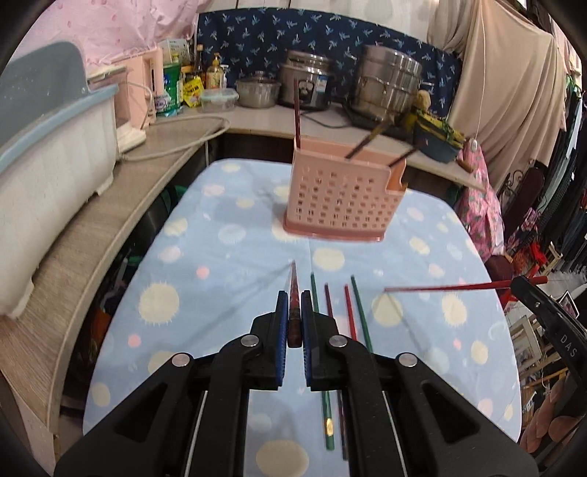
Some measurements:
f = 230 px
**Question:** How far does the camera sit from the point at 374,339?
Options: 5.6 inches | 10.3 inches
**Answer:** 10.3 inches

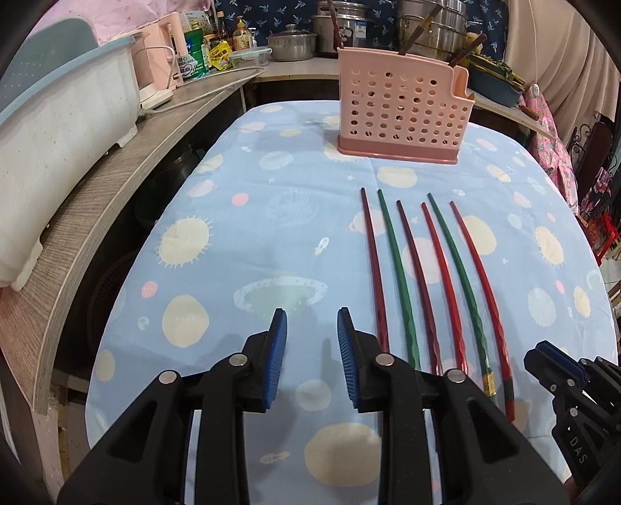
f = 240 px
**Question:** How far does the camera sit from the point at 179,162?
Options: 18.2 inches | 34.9 inches
**Answer:** 18.2 inches

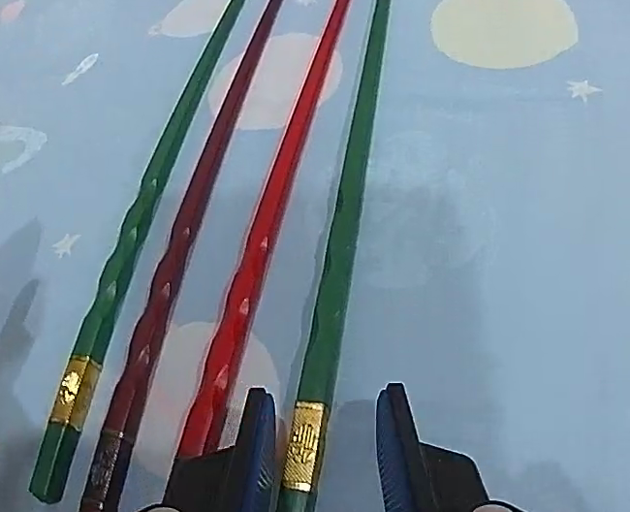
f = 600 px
**Question:** How far does the camera sit from the point at 417,223?
Options: 63.0 inches | 13.4 inches | 29.0 inches | 6.2 inches
**Answer:** 6.2 inches

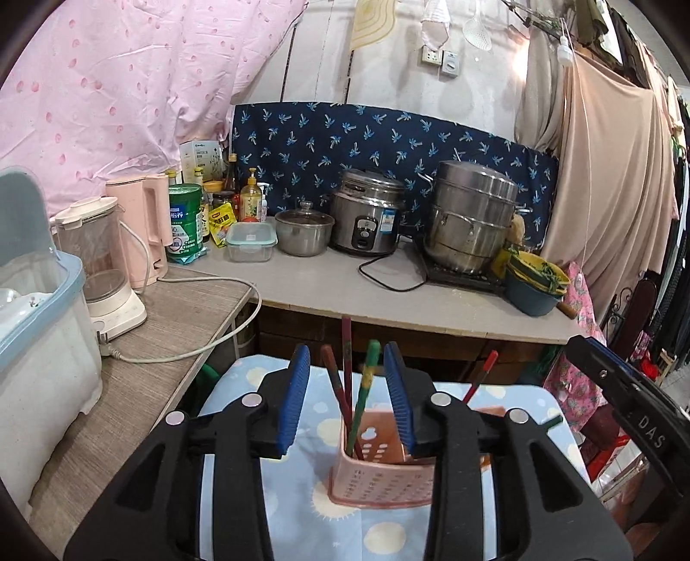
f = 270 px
**Question:** How far does the camera sit from the point at 216,311?
Options: 9.5 inches | 18.1 inches | 5.0 inches | 2.6 inches
**Answer:** 18.1 inches

